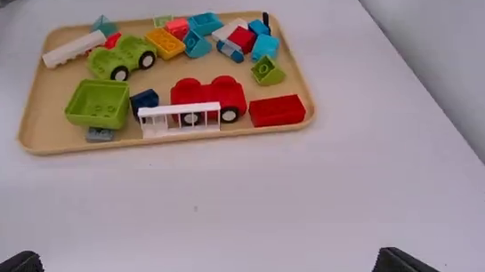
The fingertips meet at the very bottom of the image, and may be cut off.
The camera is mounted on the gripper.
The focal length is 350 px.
How far in front of the tool tip does the red vehicle at (225, 91) sit along the approach axis, ignoring sideways offset? Use centimetres. Return JSON.
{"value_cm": 36}

Left of the end effector or right of it, where's the red vehicle at (225, 91)? Return JSON.
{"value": "right"}

